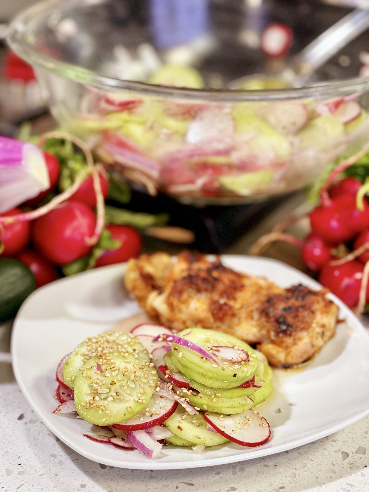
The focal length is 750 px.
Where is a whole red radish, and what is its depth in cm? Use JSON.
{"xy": [64, 232], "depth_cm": 50.7}
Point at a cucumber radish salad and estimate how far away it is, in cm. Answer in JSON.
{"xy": [167, 389], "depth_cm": 39.4}
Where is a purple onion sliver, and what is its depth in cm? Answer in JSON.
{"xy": [187, 345], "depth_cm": 39.3}
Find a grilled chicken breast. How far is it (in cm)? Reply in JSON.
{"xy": [233, 304], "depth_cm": 46.6}
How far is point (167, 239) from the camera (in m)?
0.61
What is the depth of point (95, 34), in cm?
70.2
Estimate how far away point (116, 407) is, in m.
0.38
